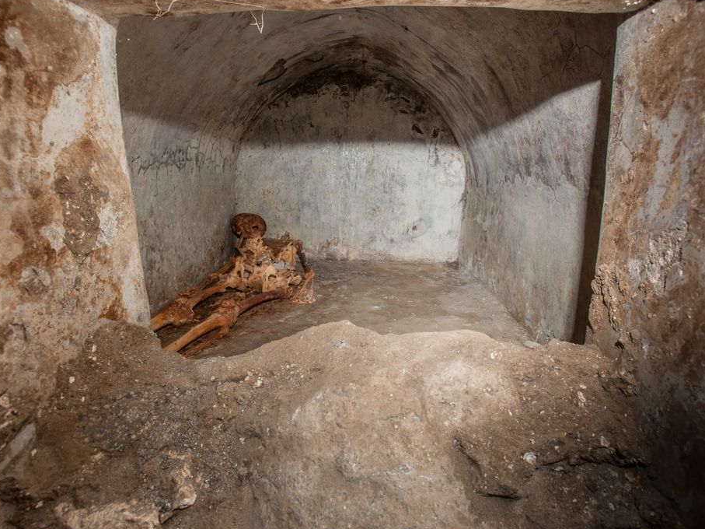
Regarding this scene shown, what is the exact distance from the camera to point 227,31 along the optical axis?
12.9 ft

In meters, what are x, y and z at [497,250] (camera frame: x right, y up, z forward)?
(1.81, 0.17, 5.21)

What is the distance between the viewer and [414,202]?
702 cm

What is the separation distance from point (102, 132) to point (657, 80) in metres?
2.41

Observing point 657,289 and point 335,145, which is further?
point 335,145

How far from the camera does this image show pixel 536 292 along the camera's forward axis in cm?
393

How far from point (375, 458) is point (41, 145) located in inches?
71.7

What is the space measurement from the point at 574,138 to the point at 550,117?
35 centimetres

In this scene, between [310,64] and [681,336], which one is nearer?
[681,336]

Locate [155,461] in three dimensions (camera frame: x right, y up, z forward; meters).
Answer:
(-0.79, -0.79, 1.73)

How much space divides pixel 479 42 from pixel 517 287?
2442mm

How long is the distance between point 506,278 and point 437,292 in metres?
1.12

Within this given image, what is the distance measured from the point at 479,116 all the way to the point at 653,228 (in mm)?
3546

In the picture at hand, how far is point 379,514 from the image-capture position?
1622mm

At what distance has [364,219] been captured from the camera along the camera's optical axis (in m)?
7.15

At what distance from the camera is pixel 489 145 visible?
499cm

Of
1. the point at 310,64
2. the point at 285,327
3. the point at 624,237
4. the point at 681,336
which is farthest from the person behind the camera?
the point at 310,64

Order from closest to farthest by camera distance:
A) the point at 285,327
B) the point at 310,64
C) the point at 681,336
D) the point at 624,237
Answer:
the point at 681,336 < the point at 624,237 < the point at 285,327 < the point at 310,64

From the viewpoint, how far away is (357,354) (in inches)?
79.4

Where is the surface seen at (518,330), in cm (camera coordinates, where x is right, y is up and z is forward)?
(172, -68, 433)

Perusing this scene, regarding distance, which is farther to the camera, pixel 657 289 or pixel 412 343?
pixel 412 343

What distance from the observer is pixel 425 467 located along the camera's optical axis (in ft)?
5.51

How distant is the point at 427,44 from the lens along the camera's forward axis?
446cm
